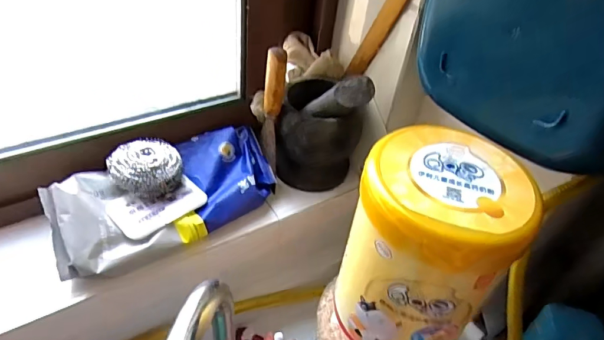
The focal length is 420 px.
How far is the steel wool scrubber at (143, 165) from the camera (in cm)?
48.4
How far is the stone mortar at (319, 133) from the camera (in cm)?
55.8
